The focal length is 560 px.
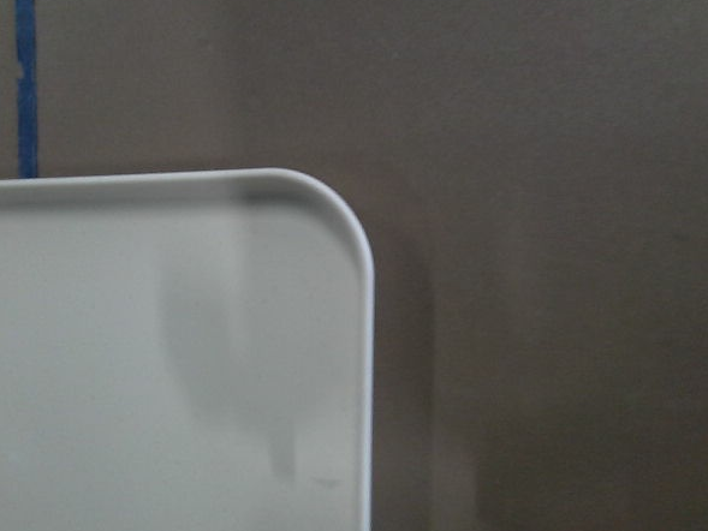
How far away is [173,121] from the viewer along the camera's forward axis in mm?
204

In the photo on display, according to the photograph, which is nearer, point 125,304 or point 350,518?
point 350,518

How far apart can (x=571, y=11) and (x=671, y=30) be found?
0.091 feet

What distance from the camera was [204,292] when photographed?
198mm

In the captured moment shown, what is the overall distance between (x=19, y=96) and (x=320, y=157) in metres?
0.133

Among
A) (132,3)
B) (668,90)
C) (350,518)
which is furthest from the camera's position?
(132,3)

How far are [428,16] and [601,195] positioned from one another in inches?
3.04

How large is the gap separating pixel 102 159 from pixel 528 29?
0.159 meters

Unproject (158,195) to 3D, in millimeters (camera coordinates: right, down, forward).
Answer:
(-71, -25, 199)

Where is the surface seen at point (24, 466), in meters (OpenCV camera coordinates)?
(-0.135, 0.083, 0.225)

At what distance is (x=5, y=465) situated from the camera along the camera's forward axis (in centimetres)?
22.8

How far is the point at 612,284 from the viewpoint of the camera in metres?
0.165

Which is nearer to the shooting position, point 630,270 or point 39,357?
point 630,270

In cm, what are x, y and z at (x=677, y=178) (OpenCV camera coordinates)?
(9.2, -2.5, 15.9)

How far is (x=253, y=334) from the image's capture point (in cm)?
19.4

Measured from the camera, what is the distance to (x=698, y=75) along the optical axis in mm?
157

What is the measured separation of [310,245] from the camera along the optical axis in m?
0.186

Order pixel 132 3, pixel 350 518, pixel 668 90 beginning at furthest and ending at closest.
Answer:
pixel 132 3 > pixel 350 518 > pixel 668 90

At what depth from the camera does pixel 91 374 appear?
21.3 centimetres

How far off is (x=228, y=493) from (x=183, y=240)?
92 mm

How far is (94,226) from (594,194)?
0.176 meters

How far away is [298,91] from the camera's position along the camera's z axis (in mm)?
189
